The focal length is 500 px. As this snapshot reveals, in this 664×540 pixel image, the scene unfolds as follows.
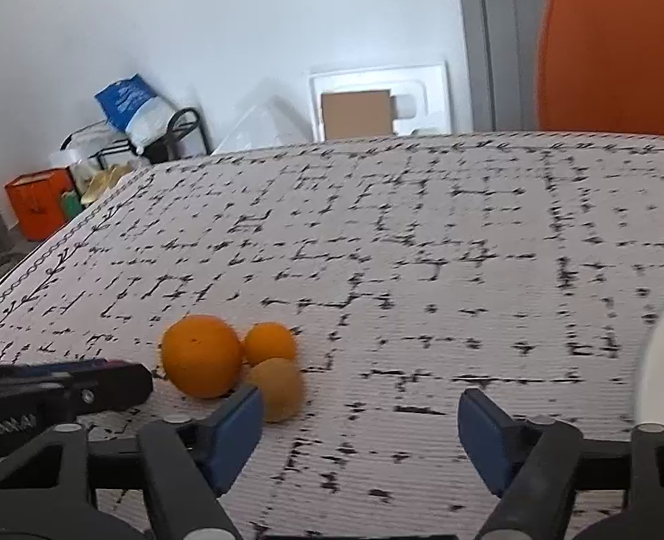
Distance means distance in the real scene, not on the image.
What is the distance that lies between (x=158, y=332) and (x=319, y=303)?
0.300 feet

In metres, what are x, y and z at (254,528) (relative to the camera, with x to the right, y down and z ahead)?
(-0.029, 0.094, 0.166)

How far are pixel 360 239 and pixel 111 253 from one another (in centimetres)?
20.5

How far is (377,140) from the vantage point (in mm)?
451

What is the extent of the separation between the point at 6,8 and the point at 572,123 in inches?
96.32

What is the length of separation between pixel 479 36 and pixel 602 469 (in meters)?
1.582

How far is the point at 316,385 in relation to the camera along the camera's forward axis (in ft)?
0.723

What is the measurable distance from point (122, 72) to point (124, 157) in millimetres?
356

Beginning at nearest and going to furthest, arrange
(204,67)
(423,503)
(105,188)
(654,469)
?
(654,469), (423,503), (204,67), (105,188)

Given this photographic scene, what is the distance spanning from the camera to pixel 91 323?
291 mm

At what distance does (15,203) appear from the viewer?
7.343 feet

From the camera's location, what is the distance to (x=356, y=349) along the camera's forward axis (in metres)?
0.234

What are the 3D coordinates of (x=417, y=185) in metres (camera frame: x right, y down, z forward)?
(0.061, -0.060, 0.354)

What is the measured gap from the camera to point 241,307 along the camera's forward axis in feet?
0.891

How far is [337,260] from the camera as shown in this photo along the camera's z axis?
29.2 centimetres

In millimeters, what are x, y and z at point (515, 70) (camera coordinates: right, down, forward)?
(570, -630, 1427)

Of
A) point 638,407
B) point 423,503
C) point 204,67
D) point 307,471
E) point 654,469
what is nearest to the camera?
point 654,469

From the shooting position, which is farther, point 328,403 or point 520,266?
point 520,266

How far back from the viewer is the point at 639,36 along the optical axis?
517mm

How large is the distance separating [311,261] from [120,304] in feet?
0.417

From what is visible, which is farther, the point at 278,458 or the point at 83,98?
the point at 83,98

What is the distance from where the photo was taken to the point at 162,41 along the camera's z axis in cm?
172.6

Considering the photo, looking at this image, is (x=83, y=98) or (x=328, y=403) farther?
(x=83, y=98)
